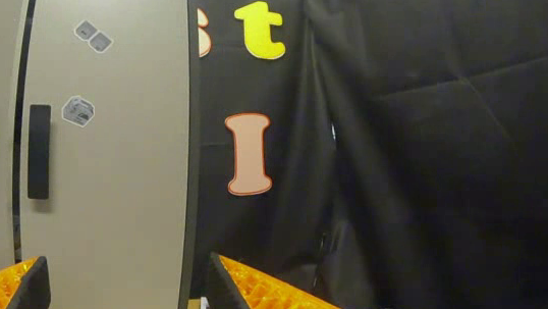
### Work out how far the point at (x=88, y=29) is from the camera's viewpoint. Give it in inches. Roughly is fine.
Approximately 15 in.

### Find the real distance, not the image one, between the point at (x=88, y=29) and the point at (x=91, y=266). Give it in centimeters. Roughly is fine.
~40 cm

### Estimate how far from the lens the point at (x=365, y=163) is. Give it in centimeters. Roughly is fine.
About 108 cm.

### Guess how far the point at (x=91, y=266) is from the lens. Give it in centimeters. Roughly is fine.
The camera is 38 cm from the point at (x=91, y=266).

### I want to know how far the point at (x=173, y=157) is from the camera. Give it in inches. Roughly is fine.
I'd say 17 in.

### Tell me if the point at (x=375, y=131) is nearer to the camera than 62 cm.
No.

